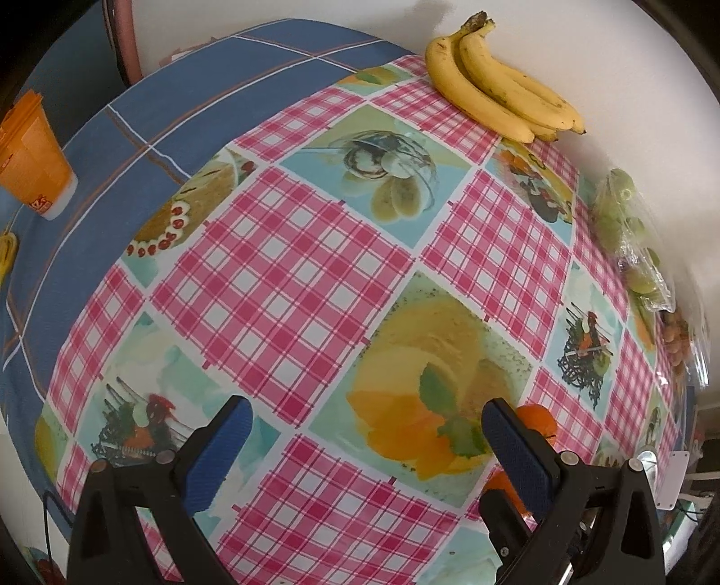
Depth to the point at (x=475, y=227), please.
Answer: 19.0 centimeters
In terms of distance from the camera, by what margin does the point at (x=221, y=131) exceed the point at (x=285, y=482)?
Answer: 4.3 centimeters
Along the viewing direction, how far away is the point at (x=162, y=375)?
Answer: 12.5 centimeters
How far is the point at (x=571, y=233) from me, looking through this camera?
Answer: 21.8 centimeters
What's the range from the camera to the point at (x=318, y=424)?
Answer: 13.8 centimeters
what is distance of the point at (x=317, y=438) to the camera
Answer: 13.6 centimeters
